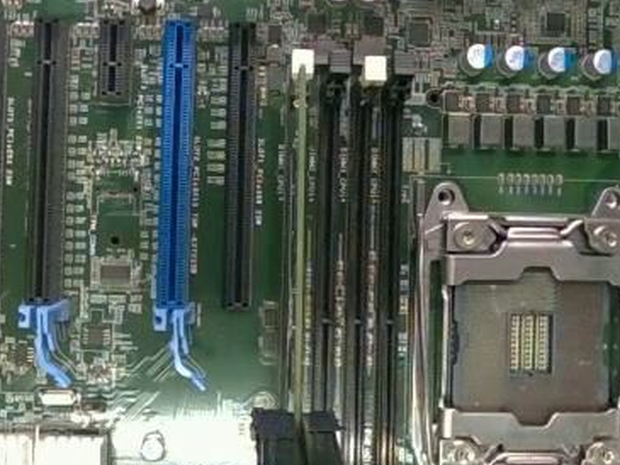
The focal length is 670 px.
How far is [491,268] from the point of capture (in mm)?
217

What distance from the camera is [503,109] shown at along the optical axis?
0.730ft

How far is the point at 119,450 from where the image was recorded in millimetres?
216

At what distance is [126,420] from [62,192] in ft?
0.250

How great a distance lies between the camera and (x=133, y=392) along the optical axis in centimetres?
21.6

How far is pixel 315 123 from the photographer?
0.707ft

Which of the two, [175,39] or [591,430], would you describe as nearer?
[175,39]

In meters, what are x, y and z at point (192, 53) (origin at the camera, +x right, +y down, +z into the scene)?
(-0.037, -0.057, 0.207)

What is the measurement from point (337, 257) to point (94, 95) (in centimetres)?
9.4

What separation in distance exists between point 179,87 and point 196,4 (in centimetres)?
3.0

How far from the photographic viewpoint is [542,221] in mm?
223

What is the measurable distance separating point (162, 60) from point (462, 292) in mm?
123

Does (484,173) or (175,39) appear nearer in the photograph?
(175,39)

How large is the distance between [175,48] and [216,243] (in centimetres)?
6.3

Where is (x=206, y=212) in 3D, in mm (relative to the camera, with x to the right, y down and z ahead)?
(-34, -7, 216)

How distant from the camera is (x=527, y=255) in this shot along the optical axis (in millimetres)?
218

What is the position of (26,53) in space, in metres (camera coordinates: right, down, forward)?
(-0.092, -0.058, 0.208)

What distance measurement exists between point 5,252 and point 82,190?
3.1 cm

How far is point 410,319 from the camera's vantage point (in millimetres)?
222

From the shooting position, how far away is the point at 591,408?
22.8 cm
